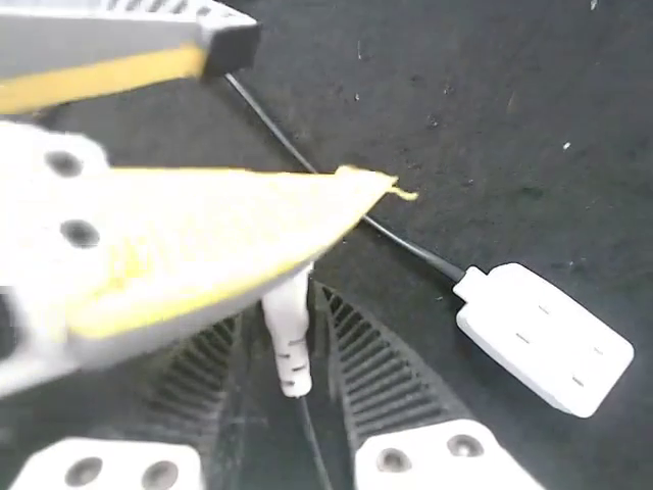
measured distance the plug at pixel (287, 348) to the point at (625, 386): 12.8 cm.
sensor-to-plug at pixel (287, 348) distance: 11.7 cm.
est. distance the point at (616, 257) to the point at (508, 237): 4.0 cm.
